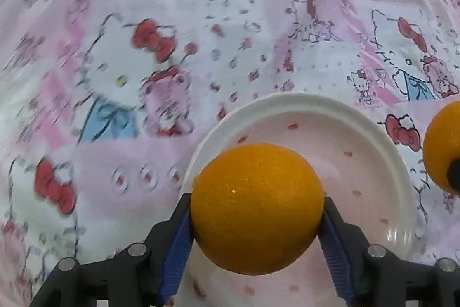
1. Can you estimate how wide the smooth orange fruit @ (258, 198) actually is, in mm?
56
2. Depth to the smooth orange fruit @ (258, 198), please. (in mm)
90
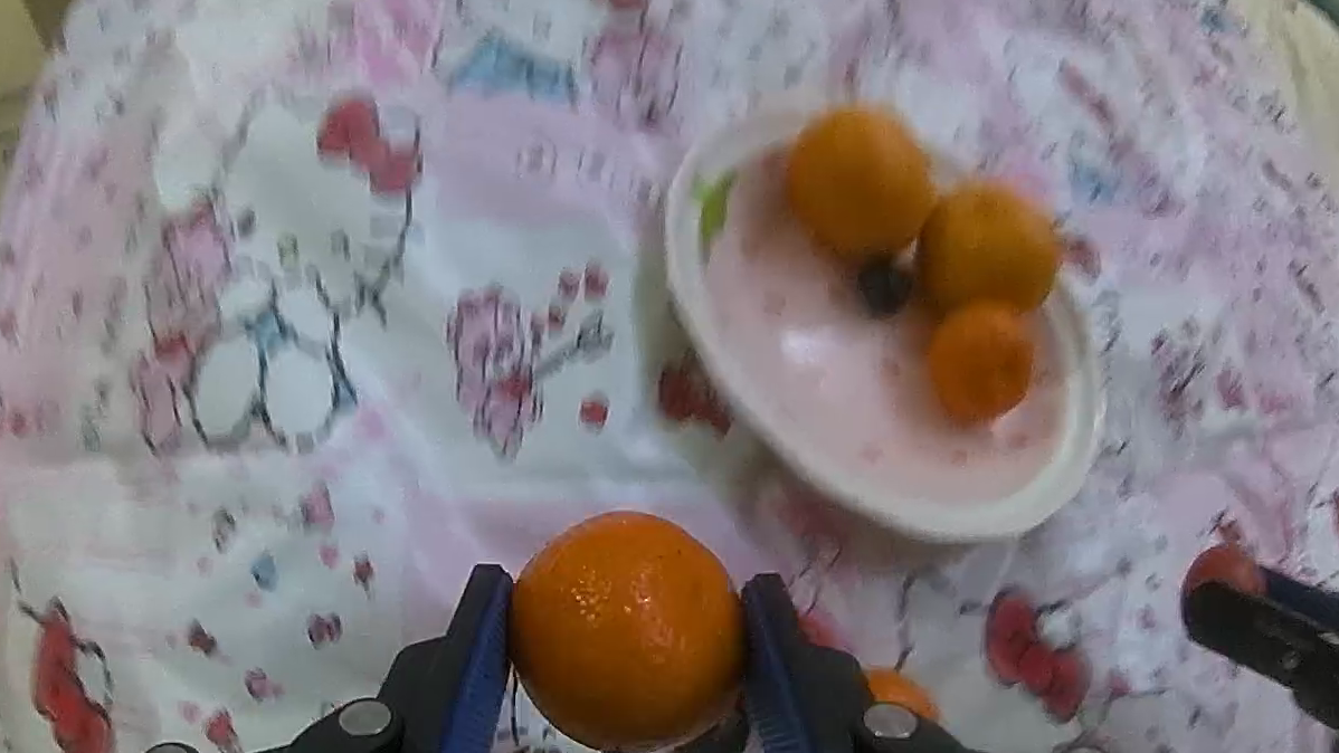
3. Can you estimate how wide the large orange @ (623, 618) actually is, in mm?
38
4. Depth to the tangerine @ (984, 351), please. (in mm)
226
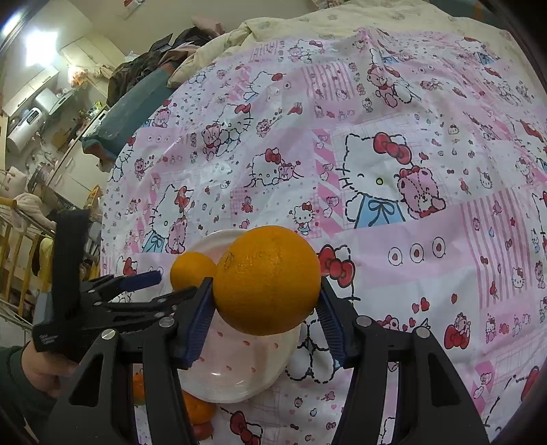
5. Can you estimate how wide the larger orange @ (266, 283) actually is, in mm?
55
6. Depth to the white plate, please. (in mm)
188
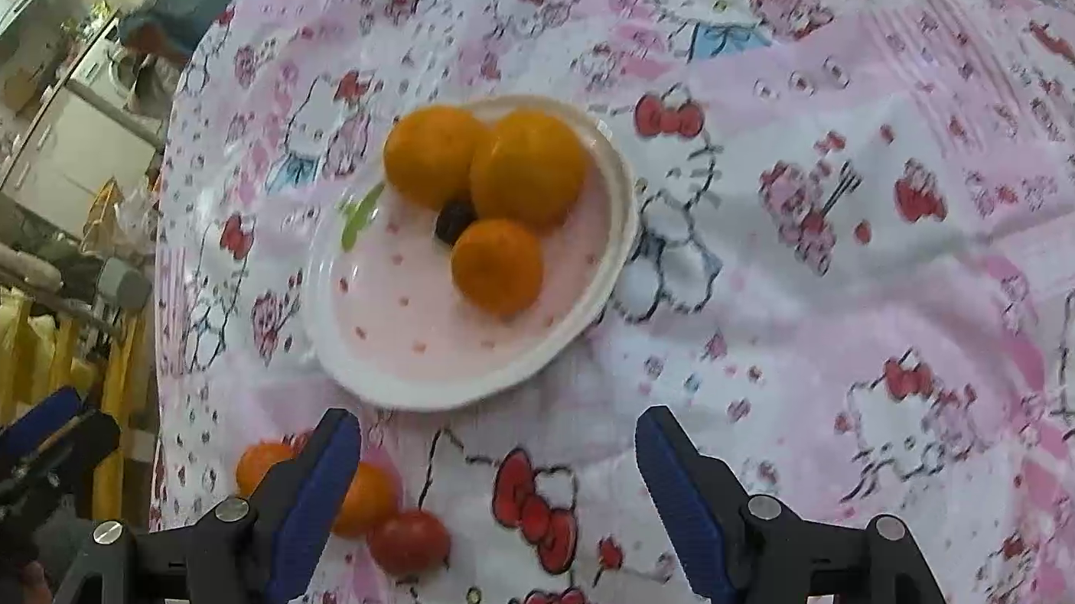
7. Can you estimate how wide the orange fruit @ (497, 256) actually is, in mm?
44
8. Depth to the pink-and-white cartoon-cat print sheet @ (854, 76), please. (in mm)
176
